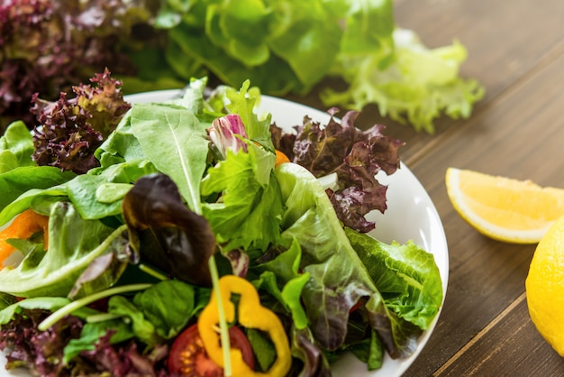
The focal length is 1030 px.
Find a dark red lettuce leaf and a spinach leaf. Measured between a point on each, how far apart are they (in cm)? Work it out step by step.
Dark red lettuce leaf: pixel (344, 162), depth ≈ 53.2 cm
Spinach leaf: pixel (104, 181), depth ≈ 49.1 cm
Offset across the image ≈ 11.8 cm
Depth offset = 53.2 - 49.1 = 4.1 cm
Distance = √(offset across the image² + depth offset²) = √(11.8² + 4.1²) = 12.5 cm
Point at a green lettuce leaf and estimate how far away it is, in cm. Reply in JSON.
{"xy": [333, 268], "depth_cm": 48.3}
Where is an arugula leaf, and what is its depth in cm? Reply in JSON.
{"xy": [174, 145], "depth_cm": 50.4}
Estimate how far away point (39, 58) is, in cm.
68.7
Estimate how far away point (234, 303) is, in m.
0.47
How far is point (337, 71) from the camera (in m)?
0.74
